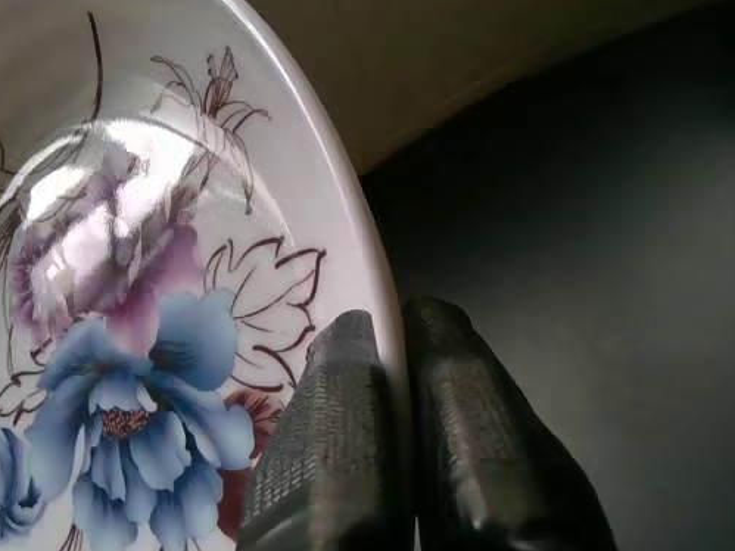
Can you estimate how far pixel (286, 92) is from pixel (218, 268)? (in mm) No need to be exact. 38 mm
What's the camera's distance to pixel (286, 92)? (in mm) No need to be exact. 106 mm
What's the camera depth reading for pixel (449, 62)? (in mm) No need to be exact. 363 mm
Please determine how far apart pixel (449, 62) and pixel (286, 338) are. (in mm) No need to be exact. 296 mm
camera to pixel (436, 106) distance pls
(in mm) No need to be exact. 371 mm
Please report the distance between the lens and pixel (218, 268). (in mm) No need to be exact. 120 mm
